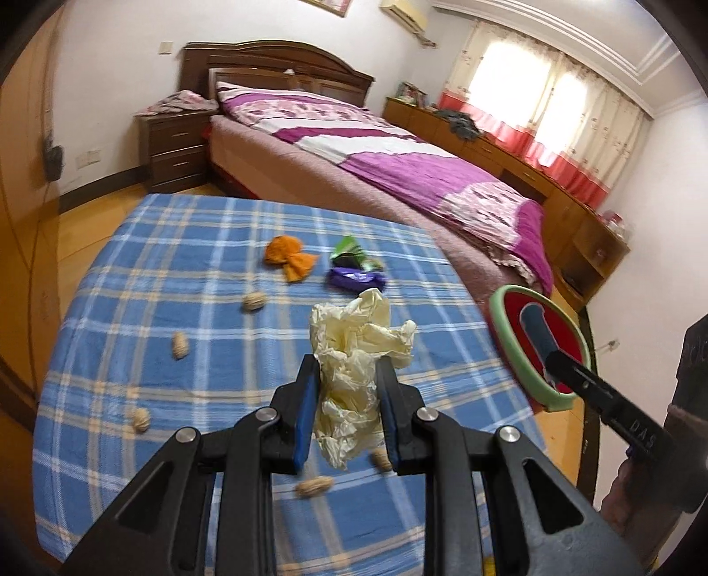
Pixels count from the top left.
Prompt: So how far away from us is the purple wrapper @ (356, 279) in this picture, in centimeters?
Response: I'd estimate 33.8cm.

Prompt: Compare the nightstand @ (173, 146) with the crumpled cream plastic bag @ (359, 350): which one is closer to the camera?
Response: The crumpled cream plastic bag is closer.

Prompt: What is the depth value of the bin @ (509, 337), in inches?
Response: It's 13.1in away.

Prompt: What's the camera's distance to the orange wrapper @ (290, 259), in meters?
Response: Depth: 0.335m.

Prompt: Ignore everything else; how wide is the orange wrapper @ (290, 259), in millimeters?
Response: 42mm

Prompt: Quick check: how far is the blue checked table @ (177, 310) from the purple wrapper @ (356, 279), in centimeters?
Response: Just about 21.4cm.

